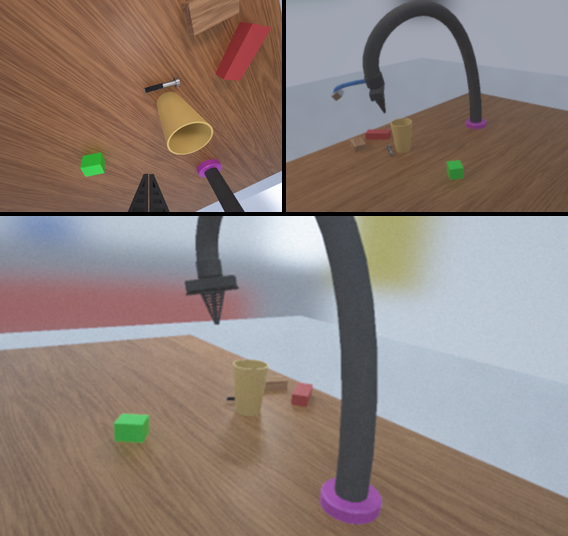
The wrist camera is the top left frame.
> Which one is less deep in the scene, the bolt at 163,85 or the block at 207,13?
block
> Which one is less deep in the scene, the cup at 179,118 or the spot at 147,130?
cup at 179,118
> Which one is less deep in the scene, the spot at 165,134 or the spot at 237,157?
spot at 165,134
